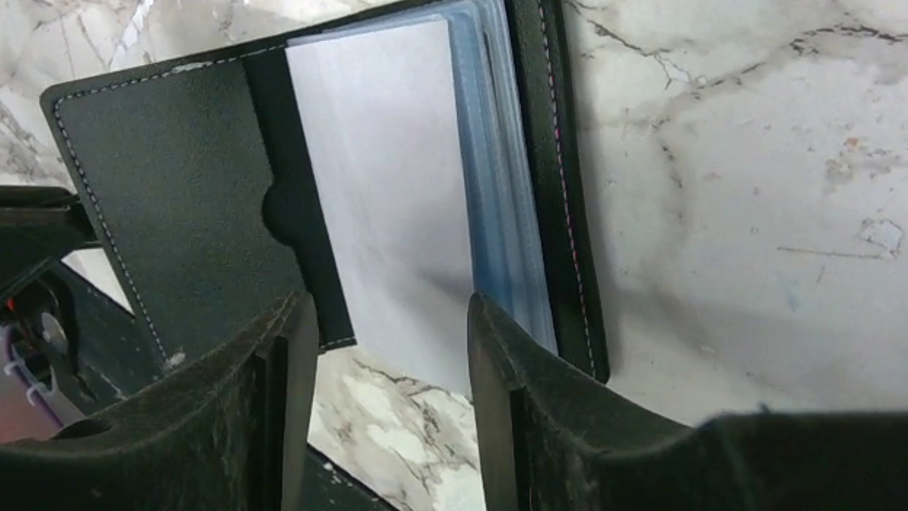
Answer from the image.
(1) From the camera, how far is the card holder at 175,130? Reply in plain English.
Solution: The camera is separated from the card holder at 175,130 by 7 inches.
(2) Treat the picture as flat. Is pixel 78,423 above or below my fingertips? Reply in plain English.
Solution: In the picture, pixel 78,423 is below the fingertips.
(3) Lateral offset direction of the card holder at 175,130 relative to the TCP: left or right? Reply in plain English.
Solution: For alignment with the card holder at 175,130, the direction of travel is left.
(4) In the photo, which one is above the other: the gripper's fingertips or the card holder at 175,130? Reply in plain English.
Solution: The card holder at 175,130 appears above the gripper's fingertips in the photo.
